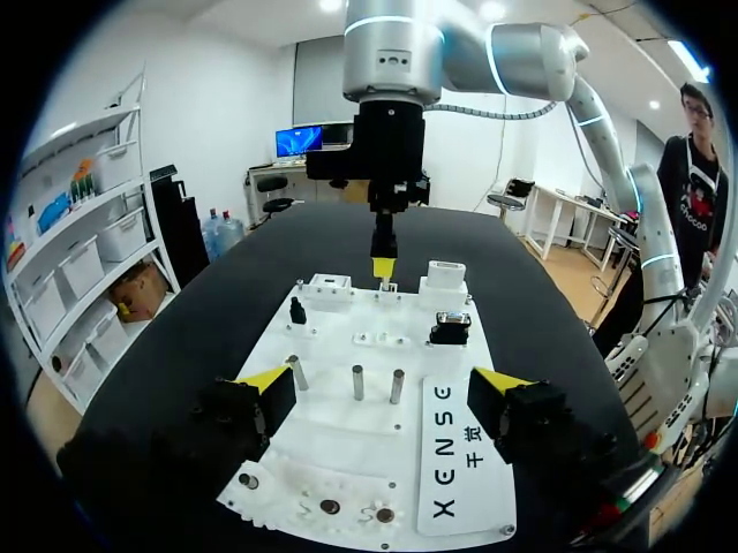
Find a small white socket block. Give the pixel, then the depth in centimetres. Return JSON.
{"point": [328, 289], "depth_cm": 30}
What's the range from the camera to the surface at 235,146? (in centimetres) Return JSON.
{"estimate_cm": 189}
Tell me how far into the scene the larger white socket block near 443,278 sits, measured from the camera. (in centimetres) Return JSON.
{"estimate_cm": 28}
